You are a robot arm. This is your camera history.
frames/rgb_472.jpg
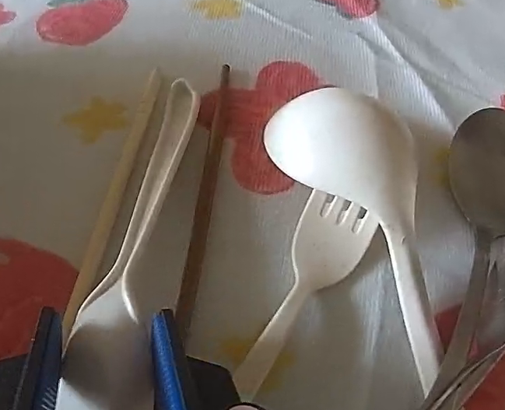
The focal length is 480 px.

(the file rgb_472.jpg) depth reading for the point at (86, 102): 7.4 inches.
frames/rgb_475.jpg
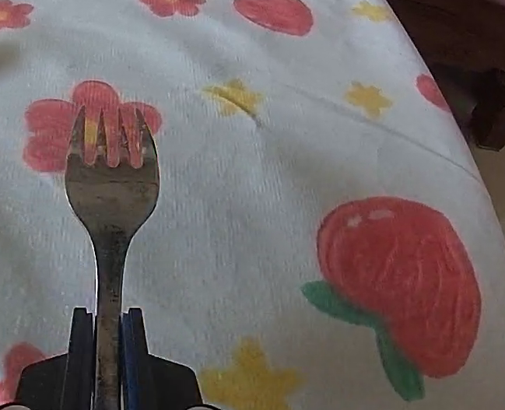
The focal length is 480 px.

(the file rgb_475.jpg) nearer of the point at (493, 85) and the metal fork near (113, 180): The metal fork near (113, 180).
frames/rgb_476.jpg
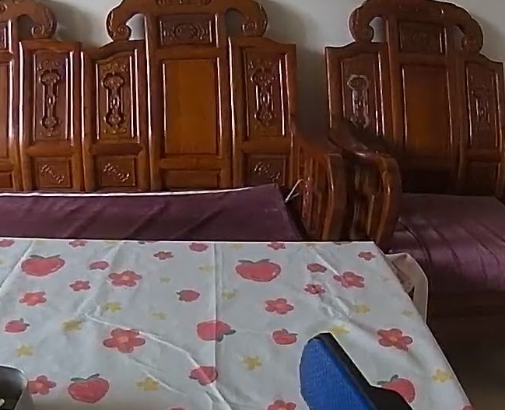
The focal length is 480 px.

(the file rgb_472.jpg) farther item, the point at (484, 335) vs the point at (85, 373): The point at (484, 335).
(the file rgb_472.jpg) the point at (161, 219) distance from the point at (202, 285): 1.1 inches.
